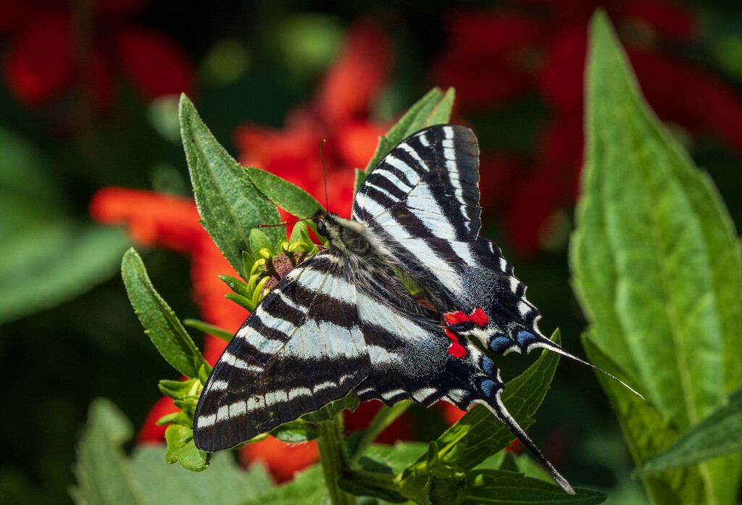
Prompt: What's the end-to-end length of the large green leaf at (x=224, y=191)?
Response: Approx. 1.3 in.

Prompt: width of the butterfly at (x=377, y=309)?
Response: Approx. 2.6 in.

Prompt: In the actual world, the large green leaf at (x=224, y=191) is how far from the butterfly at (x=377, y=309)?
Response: Approx. 1.4 in.

